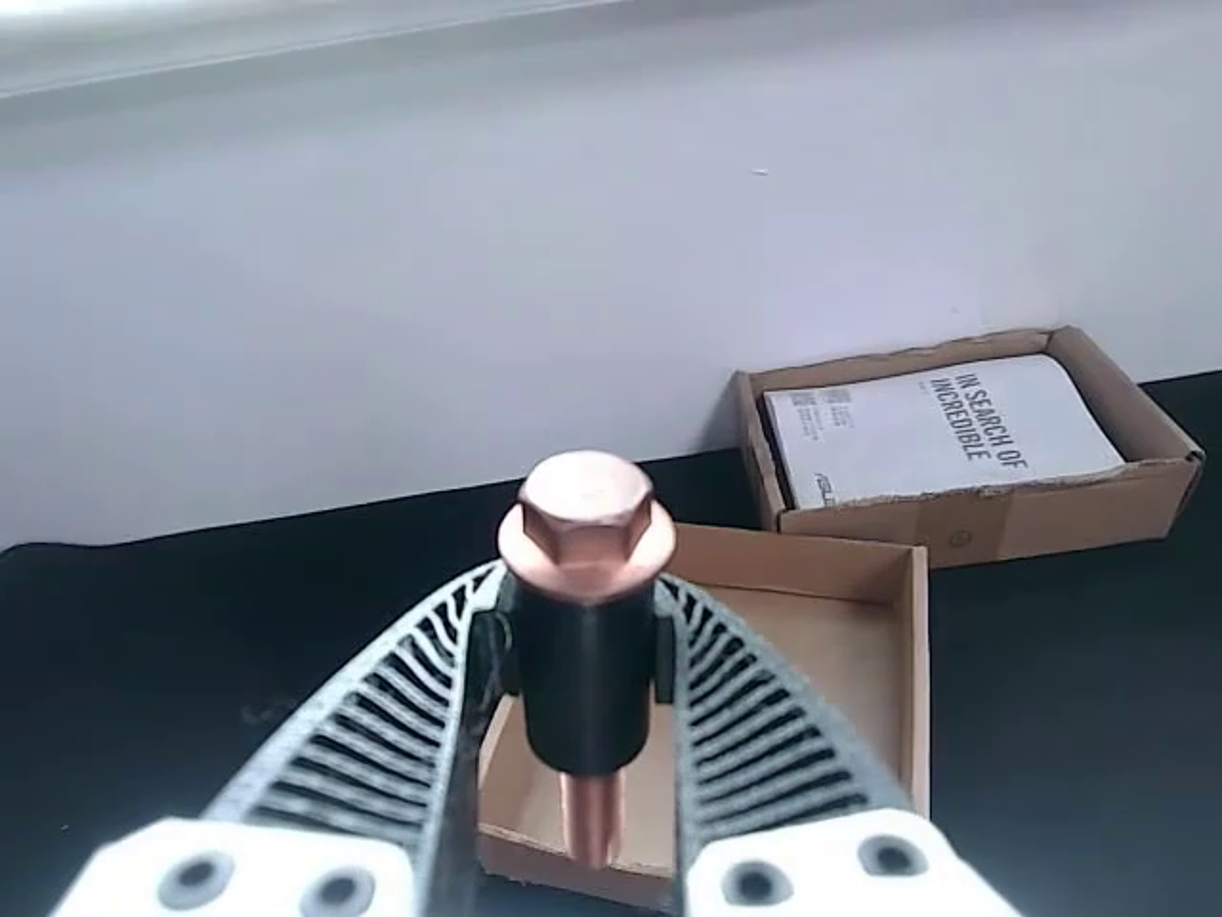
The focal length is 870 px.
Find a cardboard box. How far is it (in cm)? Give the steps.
Position in the image: (1135, 501)
Edge pixels: (753, 484), (1172, 421)
Size in pixels = sqrt((1172 - 753)^2 + (484 - 421)^2) = 424 px
Physical size ≈ 18.5 cm
Depth = focal length * physical size / size in pixels = 870 * 18.5 / 424 = 38.0 cm
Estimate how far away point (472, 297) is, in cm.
42.8
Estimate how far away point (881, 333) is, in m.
0.45
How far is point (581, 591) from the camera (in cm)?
10.8
